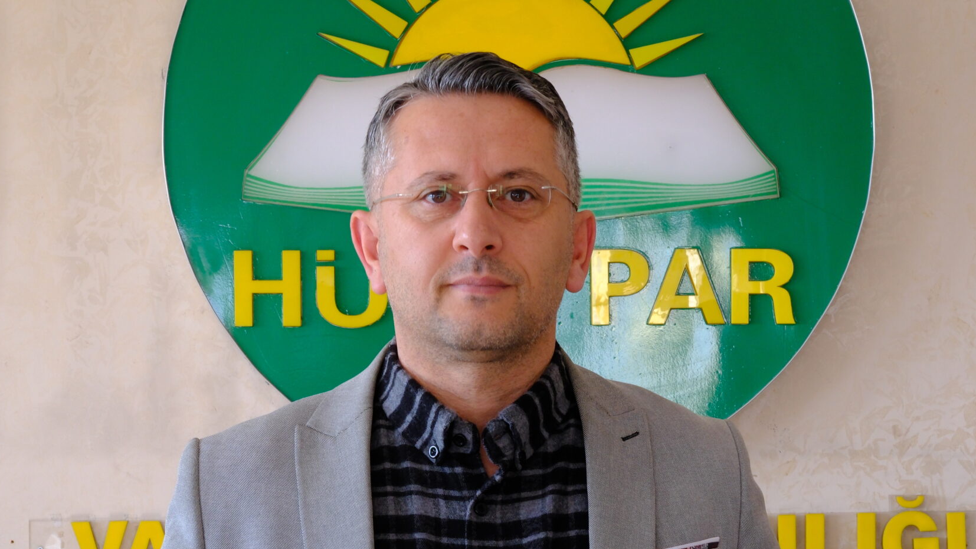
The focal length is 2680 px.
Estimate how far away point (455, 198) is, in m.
2.08
